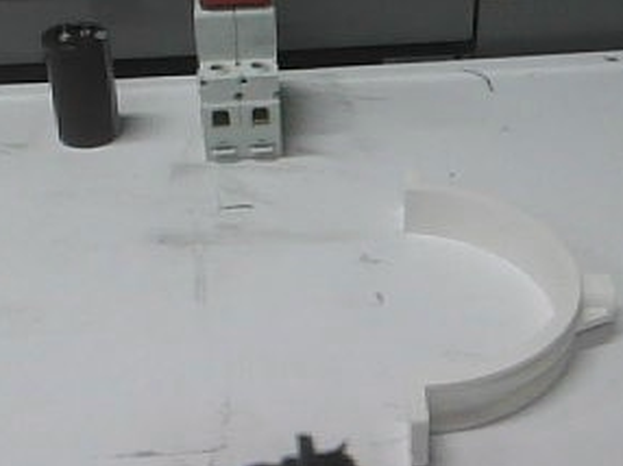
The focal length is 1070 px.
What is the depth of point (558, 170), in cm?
46.9
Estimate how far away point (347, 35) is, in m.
0.57
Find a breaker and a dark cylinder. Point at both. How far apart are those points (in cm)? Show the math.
Breaker: pixel (234, 7), depth ≈ 46.5 cm
Dark cylinder: pixel (75, 46), depth ≈ 47.6 cm
Offset across the image ≈ 7.2 cm
Depth offset = 47.6 − 46.5 = 1.1 cm
Total distance = √(offset across the image² + depth offset²) = √(7.2² + 1.1²) = 7.3 cm
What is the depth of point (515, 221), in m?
0.41
